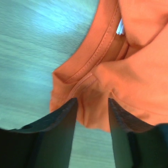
The orange t-shirt at (153,69): how far in front of the fingers, along the direction the hand points? In inches, please.
0.9 inches.
left/right distance from the fingertips to the orange t-shirt at (153,69)
In inches, please.
Right: 2.5 inches.
